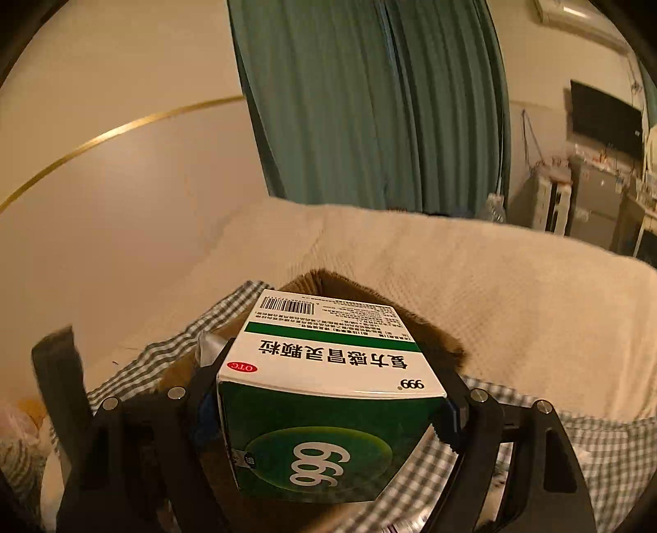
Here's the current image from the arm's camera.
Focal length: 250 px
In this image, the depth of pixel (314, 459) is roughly 82 millimetres.
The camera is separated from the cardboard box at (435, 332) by 209 millimetres.
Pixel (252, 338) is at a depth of 93 millimetres.
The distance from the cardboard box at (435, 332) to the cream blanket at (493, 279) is 230 millimetres.
